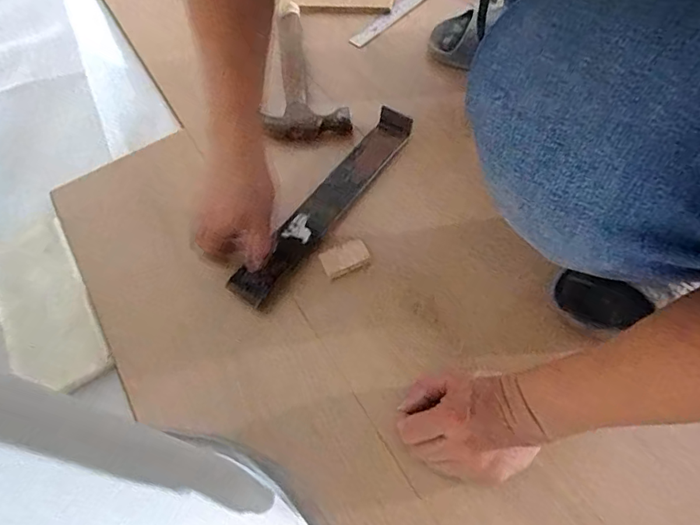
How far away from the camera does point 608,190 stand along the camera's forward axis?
184 mm

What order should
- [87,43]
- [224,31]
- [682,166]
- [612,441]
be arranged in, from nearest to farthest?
[682,166]
[224,31]
[612,441]
[87,43]

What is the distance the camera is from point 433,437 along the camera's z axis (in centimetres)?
41.7

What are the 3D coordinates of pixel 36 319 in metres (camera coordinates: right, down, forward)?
(-0.368, 0.066, 0.547)

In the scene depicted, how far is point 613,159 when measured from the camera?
178 millimetres

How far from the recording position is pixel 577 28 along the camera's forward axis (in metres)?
0.173

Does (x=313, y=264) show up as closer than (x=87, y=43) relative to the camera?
Yes

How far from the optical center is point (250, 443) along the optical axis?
47.0cm

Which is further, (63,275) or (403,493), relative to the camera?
(63,275)

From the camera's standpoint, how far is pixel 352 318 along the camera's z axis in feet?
1.725

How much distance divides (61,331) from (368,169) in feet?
1.364

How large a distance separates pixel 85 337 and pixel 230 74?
0.339m

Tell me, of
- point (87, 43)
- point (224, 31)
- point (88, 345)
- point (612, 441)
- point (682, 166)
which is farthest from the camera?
point (87, 43)

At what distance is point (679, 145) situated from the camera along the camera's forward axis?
170 millimetres

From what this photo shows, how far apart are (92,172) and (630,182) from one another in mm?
674

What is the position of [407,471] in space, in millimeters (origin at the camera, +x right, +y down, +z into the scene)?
(56, 204, 461)

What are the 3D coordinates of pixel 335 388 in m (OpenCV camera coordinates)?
(-0.015, 0.131, 0.488)

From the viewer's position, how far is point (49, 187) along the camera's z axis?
0.654 m

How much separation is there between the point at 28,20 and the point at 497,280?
99.4 cm

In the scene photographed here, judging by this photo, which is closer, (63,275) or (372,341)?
(372,341)

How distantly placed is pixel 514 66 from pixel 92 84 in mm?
732

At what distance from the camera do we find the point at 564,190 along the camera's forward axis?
192 mm

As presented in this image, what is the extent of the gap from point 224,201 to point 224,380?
19.3 cm
